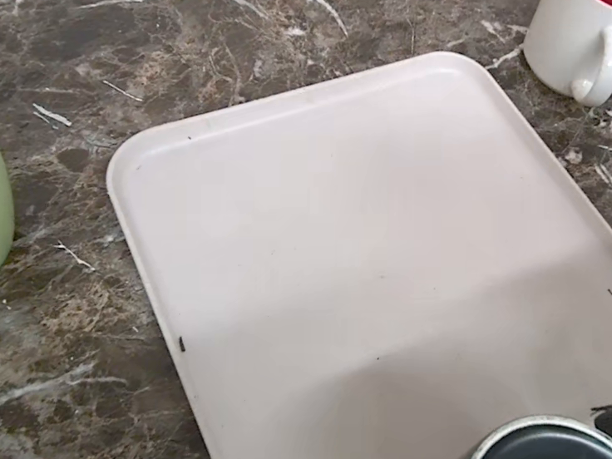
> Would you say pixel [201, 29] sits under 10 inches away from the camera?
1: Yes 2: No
2: No
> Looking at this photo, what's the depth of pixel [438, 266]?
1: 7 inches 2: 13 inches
2: 13 inches
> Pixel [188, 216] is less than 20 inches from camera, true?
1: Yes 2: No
1: Yes
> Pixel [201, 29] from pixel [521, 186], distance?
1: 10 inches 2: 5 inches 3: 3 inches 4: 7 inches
1: 10 inches
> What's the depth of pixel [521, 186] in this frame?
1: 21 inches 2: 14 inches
2: 14 inches
